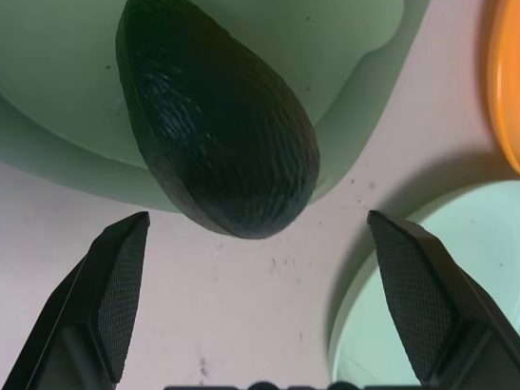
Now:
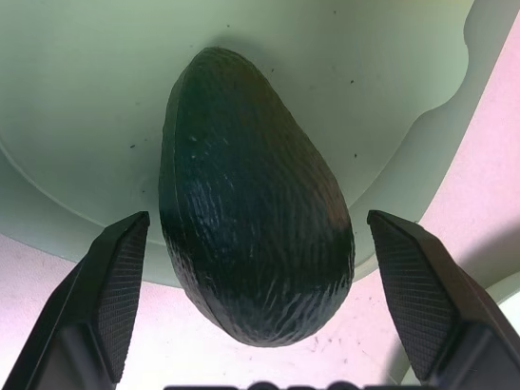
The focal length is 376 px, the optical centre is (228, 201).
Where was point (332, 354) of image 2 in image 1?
[287, 274]
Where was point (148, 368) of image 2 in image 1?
hidden
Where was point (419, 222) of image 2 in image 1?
[362, 152]
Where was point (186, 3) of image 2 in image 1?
out of view
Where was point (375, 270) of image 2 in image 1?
[327, 195]
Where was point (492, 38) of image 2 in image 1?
out of view
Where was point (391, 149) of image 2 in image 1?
[339, 85]
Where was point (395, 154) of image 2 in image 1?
[343, 89]
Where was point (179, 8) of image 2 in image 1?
out of view
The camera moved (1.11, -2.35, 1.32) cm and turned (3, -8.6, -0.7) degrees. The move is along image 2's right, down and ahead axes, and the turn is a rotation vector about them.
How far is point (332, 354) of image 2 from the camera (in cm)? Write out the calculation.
Match in image 1: (287, 274)
Lens distortion: small
With the camera's turn undone = (287, 274) rotated by (-3, 8.6, 0.7) degrees = (347, 299)
Disparity in y = 299 - 354 = -55 px
Pixels from centre = 299 - 201 = 98 px
Depth = (focal length * move down - pixels from centre * move ahead) / disparity = (376 * (-2.35) - 98 * 1.32) / (-55) = (-883.6 - 129.36) / (-55) = -1012.96 / (-55) = 18.4 cm
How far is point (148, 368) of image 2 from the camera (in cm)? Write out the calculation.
Match in image 1: hidden, so can't triangulate
Depth by eye ~ 16.9 cm
